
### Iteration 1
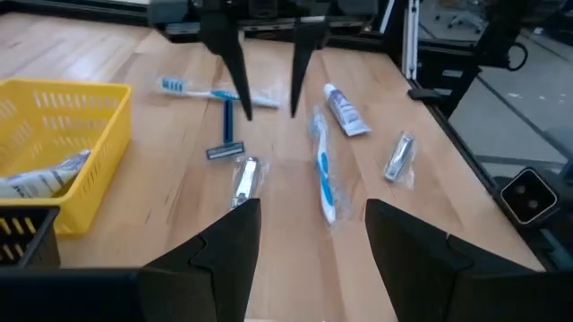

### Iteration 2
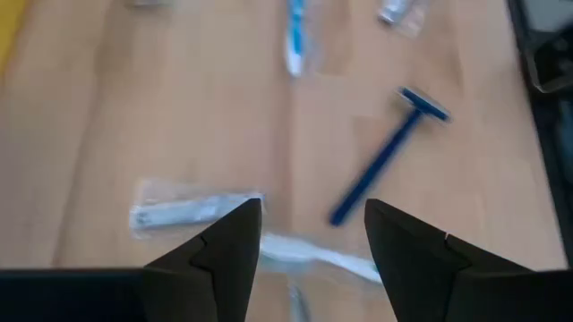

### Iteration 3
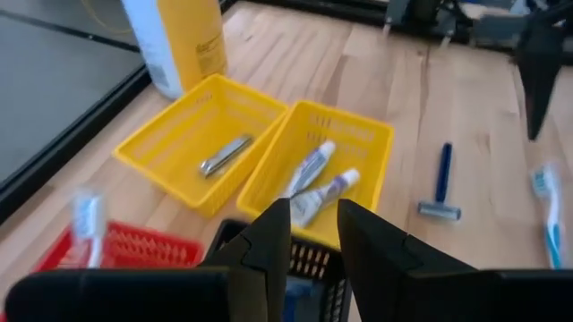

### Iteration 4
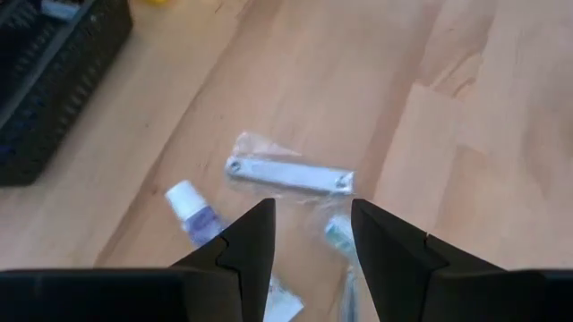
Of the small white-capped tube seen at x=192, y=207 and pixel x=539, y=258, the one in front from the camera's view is the small white-capped tube seen at x=192, y=207.
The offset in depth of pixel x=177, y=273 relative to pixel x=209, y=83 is -0.17 m.
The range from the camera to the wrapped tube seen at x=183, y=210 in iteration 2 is 0.17 m.
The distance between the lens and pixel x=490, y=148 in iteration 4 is 0.21 m.
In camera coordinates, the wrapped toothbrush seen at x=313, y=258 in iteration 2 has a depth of 0.17 m.
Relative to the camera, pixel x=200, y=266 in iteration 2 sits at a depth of 0.06 m.
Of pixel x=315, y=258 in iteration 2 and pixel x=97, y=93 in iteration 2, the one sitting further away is pixel x=97, y=93 in iteration 2.
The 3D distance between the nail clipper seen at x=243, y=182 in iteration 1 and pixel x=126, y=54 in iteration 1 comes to 0.34 m.
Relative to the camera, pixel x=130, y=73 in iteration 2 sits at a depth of 0.20 m.
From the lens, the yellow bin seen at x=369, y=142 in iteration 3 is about 0.33 m away.
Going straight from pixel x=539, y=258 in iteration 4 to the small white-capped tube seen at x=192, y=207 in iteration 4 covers 0.23 m.
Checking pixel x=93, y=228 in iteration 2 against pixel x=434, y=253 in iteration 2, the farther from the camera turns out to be pixel x=93, y=228 in iteration 2.
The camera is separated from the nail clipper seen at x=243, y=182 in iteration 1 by 0.28 m.
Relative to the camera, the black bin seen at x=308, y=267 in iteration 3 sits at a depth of 0.25 m.
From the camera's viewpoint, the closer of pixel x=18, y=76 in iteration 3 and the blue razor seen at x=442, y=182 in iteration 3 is the blue razor seen at x=442, y=182 in iteration 3.
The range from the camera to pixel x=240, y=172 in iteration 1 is 0.30 m.
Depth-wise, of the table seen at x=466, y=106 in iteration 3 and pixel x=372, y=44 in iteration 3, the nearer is the table seen at x=466, y=106 in iteration 3.
